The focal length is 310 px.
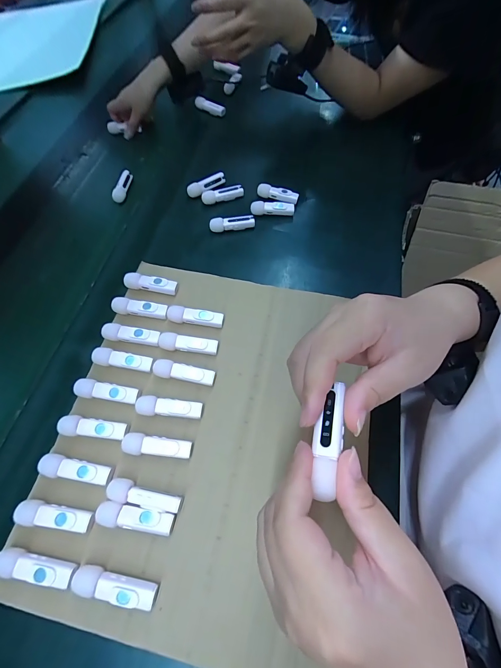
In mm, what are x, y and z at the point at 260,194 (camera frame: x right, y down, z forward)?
(16, -223, 497)

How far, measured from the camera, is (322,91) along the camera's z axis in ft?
1.779

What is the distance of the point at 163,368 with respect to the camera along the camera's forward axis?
1.069 feet

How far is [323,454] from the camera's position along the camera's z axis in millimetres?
169

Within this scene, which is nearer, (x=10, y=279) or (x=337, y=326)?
(x=337, y=326)

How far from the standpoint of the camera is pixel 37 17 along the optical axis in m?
1.072

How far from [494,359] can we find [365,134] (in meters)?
0.553

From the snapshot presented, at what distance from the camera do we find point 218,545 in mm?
266

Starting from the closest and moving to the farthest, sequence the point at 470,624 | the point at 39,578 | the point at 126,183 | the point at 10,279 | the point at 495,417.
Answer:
the point at 470,624
the point at 495,417
the point at 39,578
the point at 126,183
the point at 10,279

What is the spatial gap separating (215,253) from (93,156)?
0.347 m

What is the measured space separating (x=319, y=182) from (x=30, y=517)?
2.378 feet

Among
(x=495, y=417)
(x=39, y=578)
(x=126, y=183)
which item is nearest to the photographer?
(x=495, y=417)

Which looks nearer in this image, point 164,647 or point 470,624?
point 470,624

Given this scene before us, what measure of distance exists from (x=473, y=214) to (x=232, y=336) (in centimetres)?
51.7

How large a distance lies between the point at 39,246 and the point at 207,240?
491 millimetres

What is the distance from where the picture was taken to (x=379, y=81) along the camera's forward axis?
1.689 feet

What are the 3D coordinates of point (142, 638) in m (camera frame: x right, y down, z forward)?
(-0.082, 0.232, 0.237)

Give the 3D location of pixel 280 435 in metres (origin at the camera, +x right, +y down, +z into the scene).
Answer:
(0.030, 0.101, 0.307)

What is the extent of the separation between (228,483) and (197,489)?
0.028 m

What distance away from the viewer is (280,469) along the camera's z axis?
0.293 metres

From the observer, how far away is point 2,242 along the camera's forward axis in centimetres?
70.5

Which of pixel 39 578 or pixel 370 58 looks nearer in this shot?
pixel 39 578

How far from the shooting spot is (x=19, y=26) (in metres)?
1.095
